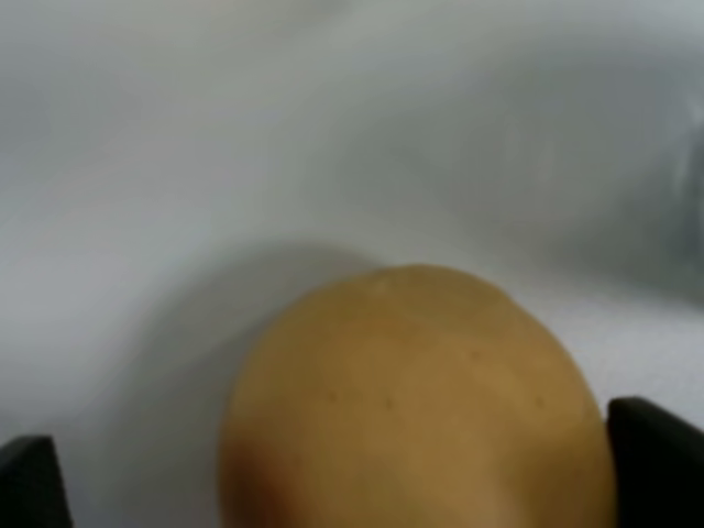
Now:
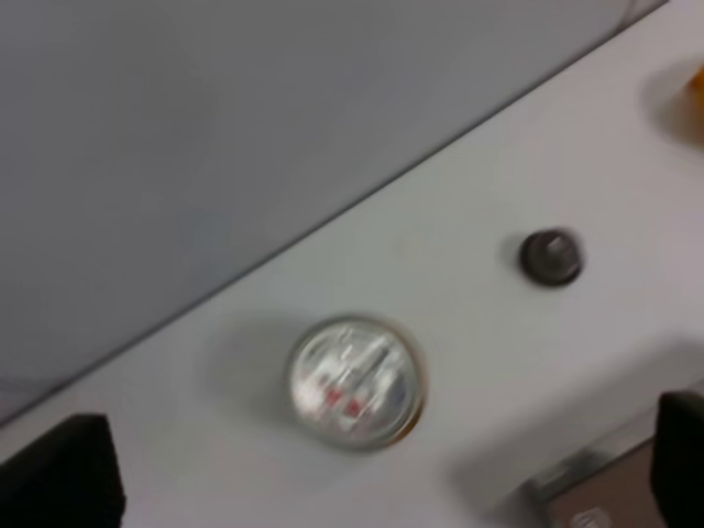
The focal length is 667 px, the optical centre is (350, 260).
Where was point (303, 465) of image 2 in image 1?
out of view
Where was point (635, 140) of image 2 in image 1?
out of view
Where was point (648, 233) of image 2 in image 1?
out of view
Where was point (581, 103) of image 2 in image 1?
out of view
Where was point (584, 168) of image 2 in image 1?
out of view
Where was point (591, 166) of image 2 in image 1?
out of view
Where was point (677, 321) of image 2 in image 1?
out of view
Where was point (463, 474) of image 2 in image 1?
out of view
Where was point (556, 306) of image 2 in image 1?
out of view
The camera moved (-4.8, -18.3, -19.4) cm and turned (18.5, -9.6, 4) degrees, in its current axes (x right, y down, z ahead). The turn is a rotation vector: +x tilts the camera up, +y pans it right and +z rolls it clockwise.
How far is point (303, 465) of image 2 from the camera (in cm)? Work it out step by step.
Match in image 1: out of view, so can't triangulate
Estimated depth ≈ 34.3 cm
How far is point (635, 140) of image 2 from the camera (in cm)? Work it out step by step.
Match in image 1: out of view, so can't triangulate
Estimated depth ≈ 38.6 cm
